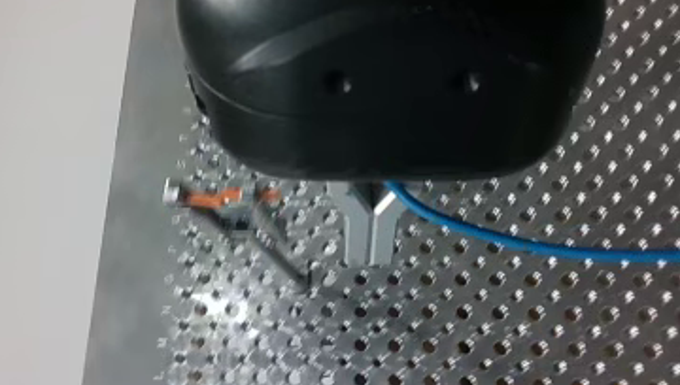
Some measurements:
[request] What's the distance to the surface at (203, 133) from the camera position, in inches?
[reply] It's roughly 15.6in from the lens.
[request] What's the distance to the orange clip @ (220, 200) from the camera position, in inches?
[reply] It's roughly 7.9in from the lens.
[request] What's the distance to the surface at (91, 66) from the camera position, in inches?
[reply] It's roughly 17.1in from the lens.
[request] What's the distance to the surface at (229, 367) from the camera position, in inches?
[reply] It's roughly 13.4in from the lens.
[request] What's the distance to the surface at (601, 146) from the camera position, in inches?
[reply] It's roughly 14.2in from the lens.
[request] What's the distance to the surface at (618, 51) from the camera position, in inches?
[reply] It's roughly 15.0in from the lens.
